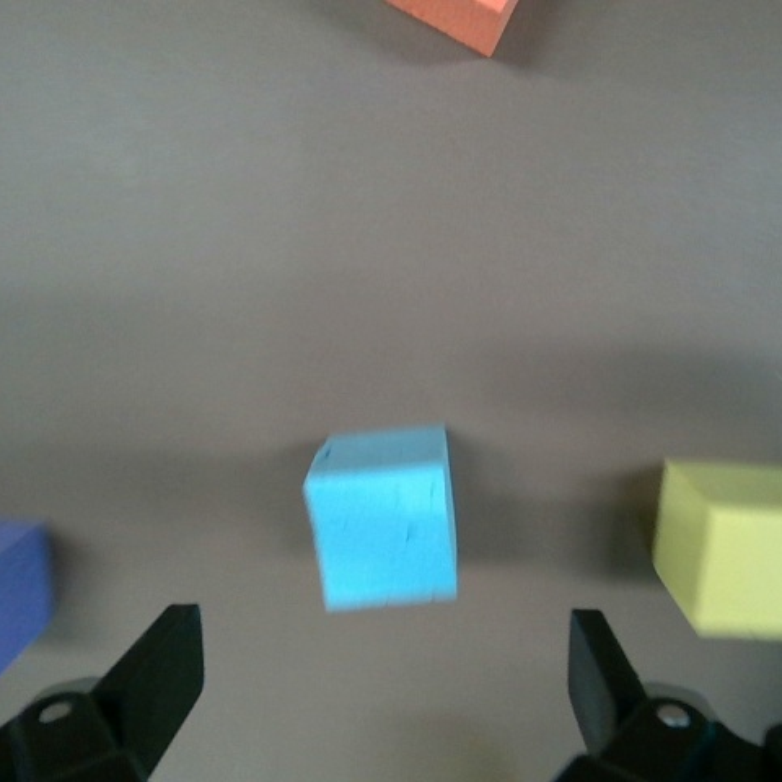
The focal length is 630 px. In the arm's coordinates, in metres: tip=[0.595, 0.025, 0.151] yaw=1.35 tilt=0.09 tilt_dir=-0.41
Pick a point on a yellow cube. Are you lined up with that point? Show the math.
Yellow cube: at (756, 546)
Where the gripper would land: (408, 487)
Error right in the picture ~ 0.148 m
Error up in the picture ~ -0.027 m
Picture right, in the arm's axes = (cos(yaw), sin(yaw)) = (cos(1.35), sin(1.35)) = (0.219, 0.976)
Picture up, in the arm's axes = (-sin(yaw), cos(yaw)) = (-0.976, 0.219)
Move = error right * picture right + error up * picture up = 0.148 * (0.219, 0.976) + (-0.027) * (-0.976, 0.219) = (0.059, 0.139) m
Target = tip + move = (0.595, 0.025) + (0.059, 0.139) = (0.654, 0.164) m
Distance to move = sqrt(0.059**2 + 0.139**2) = 0.151 m
Lined up (within 0.02 m)? 0.151 >= 0.02, so no
